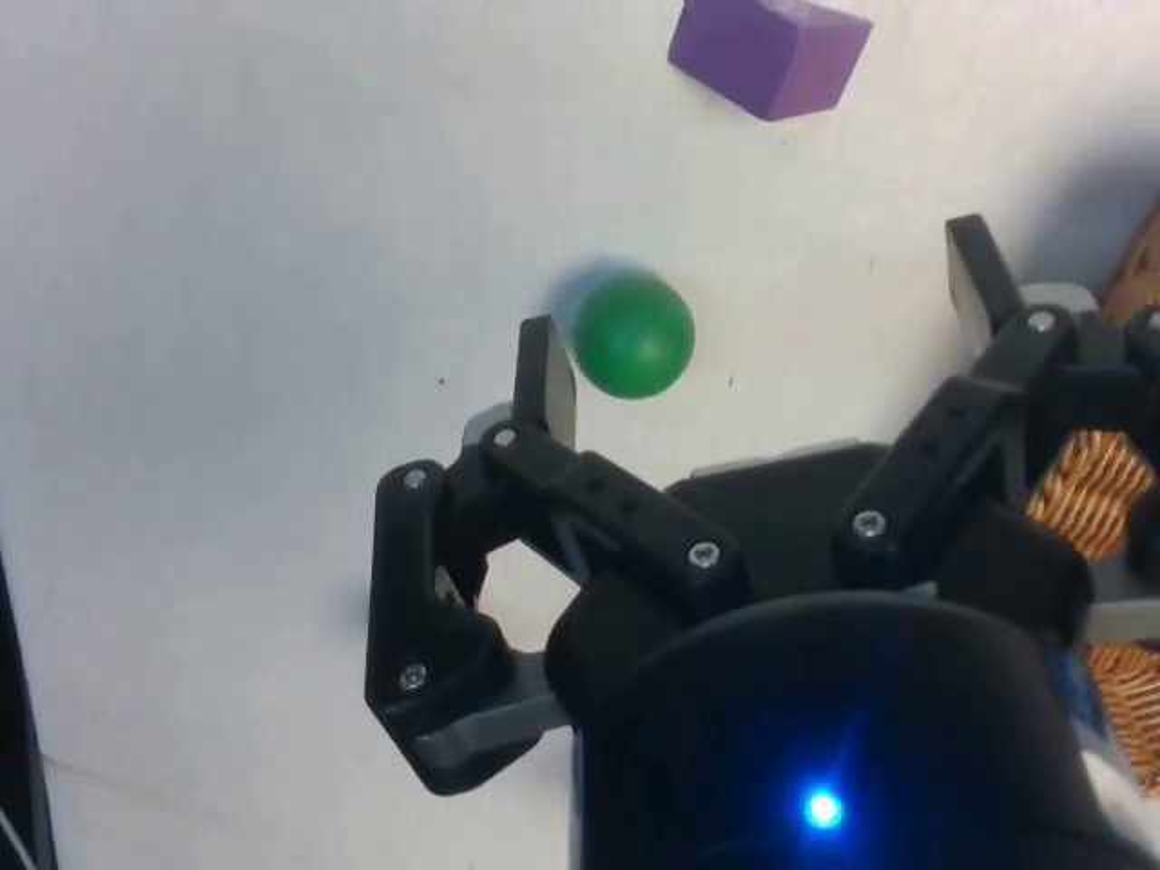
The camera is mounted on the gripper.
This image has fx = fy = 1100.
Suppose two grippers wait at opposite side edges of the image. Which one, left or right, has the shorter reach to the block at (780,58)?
Right.
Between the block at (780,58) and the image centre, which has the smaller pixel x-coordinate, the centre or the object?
The centre.
